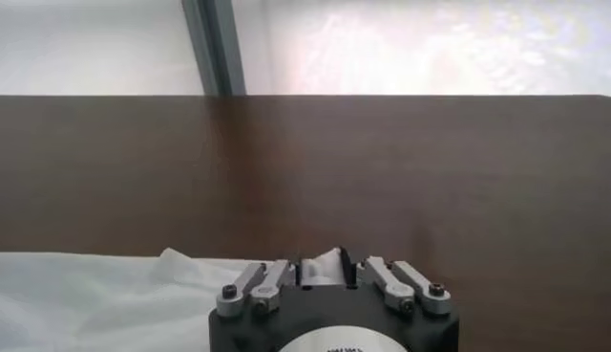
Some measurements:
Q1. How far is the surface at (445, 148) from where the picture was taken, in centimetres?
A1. 39.5 centimeters

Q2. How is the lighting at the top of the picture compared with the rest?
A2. Much brighter, partly washed out.

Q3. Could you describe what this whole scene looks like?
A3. A black and grey robotic gripper reaches in from the bottom edge, in front of a dark brown surface. White fabric lies at the lower left, and beyond the brown surface is a bright, pale background with a grey strip running through it.

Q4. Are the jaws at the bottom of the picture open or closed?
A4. They look open.

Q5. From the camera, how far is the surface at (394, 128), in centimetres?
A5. 43.8 centimeters

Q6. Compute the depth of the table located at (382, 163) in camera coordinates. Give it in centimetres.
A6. 37.7 centimeters

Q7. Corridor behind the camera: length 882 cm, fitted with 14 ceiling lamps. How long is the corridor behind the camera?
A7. 882 cm

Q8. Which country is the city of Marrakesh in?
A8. Morocco

